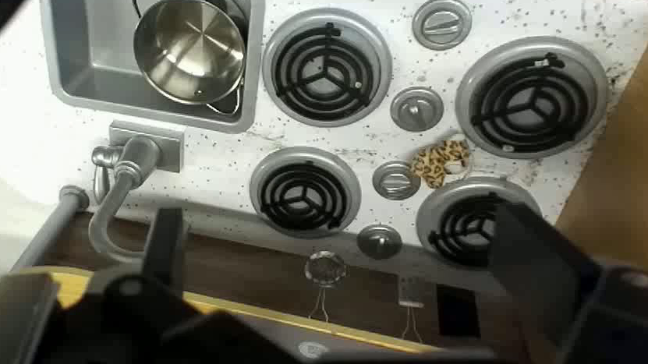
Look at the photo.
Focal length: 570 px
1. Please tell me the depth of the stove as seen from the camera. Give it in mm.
638 mm
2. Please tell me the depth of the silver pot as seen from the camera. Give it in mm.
639 mm
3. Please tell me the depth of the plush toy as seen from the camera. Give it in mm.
614 mm
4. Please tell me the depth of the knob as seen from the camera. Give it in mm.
660 mm
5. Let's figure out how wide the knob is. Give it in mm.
54 mm
